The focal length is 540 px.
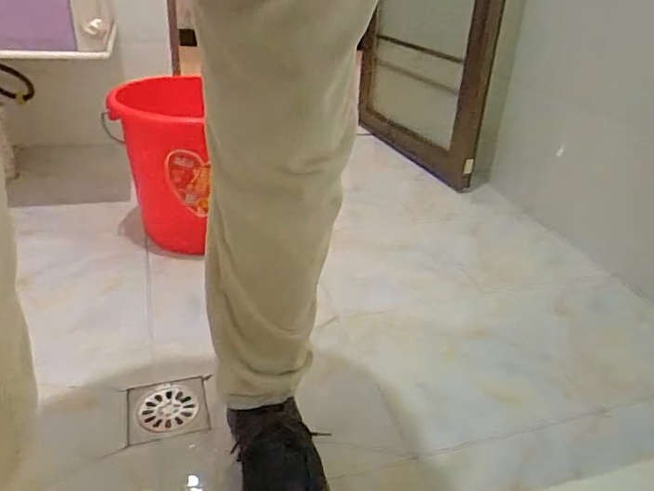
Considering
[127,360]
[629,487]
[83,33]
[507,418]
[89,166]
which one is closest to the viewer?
[629,487]

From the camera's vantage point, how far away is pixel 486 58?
1.27m

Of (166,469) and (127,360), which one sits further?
(127,360)

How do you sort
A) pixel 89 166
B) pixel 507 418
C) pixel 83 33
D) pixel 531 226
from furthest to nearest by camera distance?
pixel 89 166 → pixel 531 226 → pixel 83 33 → pixel 507 418

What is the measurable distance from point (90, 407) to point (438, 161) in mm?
998

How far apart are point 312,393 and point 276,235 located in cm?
35.5

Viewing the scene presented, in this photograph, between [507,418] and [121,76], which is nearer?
[507,418]

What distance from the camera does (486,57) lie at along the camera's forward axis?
1.27m

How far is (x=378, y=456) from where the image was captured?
0.69m

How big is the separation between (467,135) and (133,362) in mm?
937

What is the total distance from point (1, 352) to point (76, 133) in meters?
1.18

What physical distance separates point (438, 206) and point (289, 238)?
953 millimetres

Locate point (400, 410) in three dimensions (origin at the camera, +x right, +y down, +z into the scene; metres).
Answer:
(0.106, 0.237, 0.772)

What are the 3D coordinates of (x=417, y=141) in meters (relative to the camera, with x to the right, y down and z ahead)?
(0.254, -0.292, 1.505)

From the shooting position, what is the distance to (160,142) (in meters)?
1.00

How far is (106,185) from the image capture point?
139.1 cm

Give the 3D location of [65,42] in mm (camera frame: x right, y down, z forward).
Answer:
(-465, -361, 979)

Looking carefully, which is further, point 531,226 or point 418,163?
point 418,163

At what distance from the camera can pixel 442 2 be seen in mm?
1282

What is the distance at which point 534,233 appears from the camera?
3.969 ft

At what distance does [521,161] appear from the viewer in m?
1.44

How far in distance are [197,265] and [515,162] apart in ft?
3.04

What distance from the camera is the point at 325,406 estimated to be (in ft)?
2.47
